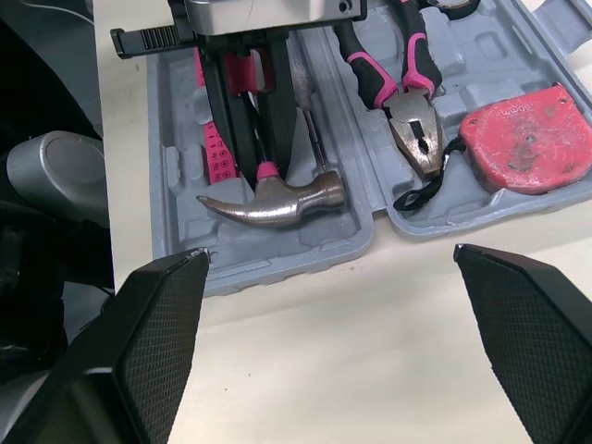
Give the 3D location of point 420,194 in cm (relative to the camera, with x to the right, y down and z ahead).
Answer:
(6.6, -1.6, 19.5)

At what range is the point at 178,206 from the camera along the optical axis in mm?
215

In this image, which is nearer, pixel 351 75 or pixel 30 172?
pixel 351 75

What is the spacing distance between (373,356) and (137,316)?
13.4 cm

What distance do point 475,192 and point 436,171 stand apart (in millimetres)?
23

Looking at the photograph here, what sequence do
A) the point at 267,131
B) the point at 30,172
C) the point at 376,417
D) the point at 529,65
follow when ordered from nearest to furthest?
the point at 376,417 < the point at 267,131 < the point at 529,65 < the point at 30,172

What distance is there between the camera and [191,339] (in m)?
0.086

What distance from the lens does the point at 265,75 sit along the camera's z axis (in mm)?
173

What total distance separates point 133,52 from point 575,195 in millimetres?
222

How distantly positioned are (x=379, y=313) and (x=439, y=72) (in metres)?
0.147

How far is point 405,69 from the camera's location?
0.221 metres

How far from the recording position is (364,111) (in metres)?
0.217

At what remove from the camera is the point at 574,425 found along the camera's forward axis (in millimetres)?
60

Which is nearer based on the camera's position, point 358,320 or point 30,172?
point 358,320

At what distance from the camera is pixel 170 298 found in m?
0.075

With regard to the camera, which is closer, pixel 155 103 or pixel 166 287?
pixel 166 287

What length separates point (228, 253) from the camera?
0.651 feet

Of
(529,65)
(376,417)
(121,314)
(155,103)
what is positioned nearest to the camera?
(121,314)

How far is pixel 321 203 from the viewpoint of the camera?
0.616 ft

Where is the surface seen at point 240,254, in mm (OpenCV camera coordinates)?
(-31, 16, 197)

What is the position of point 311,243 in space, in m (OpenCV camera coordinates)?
(0.007, 0.010, 0.193)

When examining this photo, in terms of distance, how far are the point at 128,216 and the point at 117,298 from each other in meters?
0.175

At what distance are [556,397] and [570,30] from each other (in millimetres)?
224
